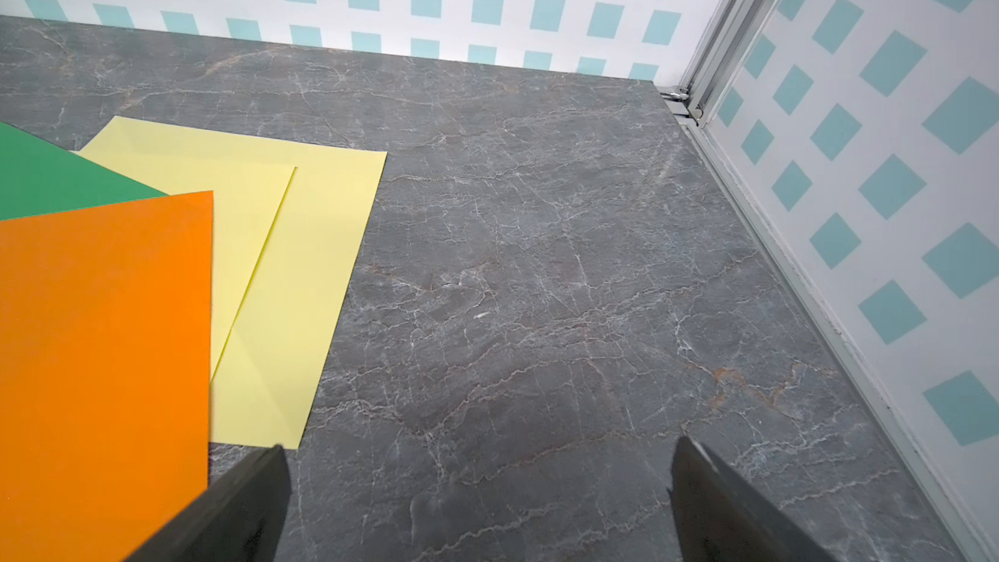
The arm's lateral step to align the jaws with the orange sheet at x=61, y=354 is 18.3 centimetres left.
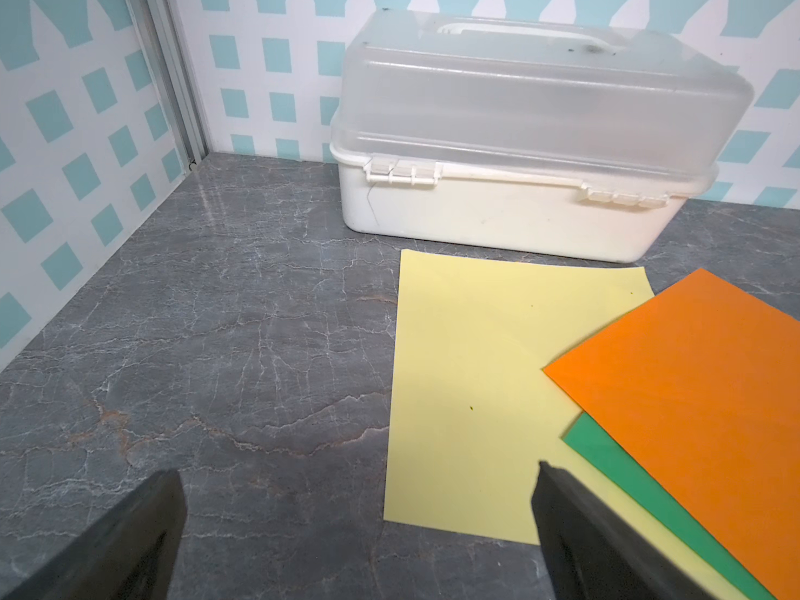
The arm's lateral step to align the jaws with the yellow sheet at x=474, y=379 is 7.5 centimetres right.
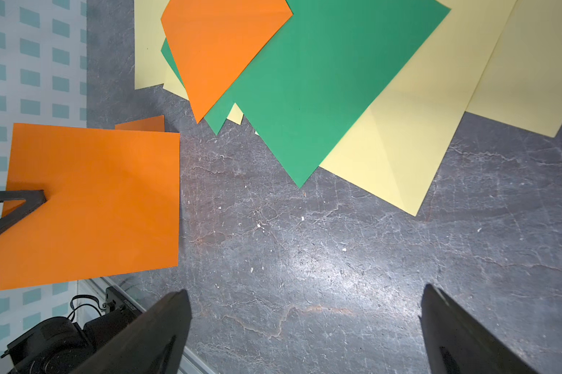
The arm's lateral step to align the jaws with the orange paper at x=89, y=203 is 29.3 centimetres left.
